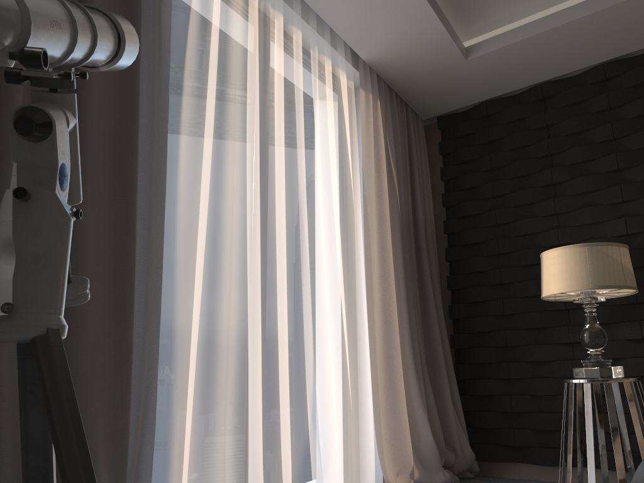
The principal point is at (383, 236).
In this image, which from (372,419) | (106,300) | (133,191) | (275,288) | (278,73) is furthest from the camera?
(372,419)

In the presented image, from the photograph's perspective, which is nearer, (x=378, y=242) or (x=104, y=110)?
(x=104, y=110)

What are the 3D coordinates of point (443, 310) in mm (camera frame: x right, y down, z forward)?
(406, 502, 3736)

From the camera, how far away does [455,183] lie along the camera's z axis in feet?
12.9

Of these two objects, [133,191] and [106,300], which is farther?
[133,191]

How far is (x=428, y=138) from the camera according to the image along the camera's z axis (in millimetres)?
4236

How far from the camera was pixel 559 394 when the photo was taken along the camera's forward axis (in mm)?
3276

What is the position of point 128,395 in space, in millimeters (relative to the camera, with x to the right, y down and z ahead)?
(-646, 406, 1404)

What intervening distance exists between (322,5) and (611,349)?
2.44m

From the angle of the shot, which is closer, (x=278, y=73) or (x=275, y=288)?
(x=275, y=288)

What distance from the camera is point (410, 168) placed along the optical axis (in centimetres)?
385

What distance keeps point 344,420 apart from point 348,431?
59mm

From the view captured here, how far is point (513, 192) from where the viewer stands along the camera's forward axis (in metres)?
3.66

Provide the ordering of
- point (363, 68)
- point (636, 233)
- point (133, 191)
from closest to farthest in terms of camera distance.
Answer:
point (133, 191), point (636, 233), point (363, 68)

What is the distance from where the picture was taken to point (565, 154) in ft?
11.5

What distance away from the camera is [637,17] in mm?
3013

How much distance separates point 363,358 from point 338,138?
119cm

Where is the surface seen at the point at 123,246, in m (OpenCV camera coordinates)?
(-0.70, 0.03, 1.50)

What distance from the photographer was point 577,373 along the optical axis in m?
2.72

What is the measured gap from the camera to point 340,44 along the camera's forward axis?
3.15 metres

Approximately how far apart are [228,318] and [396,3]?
1815mm

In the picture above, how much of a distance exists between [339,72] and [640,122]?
180 cm

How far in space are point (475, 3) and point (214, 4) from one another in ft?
5.24
